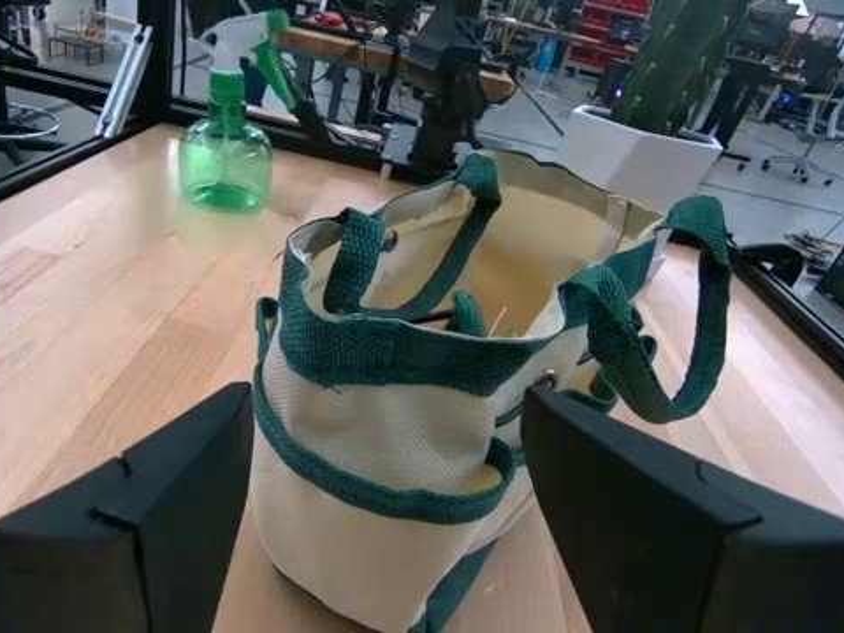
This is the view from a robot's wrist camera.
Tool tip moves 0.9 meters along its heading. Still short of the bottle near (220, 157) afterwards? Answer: no
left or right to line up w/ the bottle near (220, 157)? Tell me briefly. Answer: Left.
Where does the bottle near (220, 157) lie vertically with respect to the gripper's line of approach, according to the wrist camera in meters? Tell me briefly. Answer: 0.007 meters up in the tool frame.
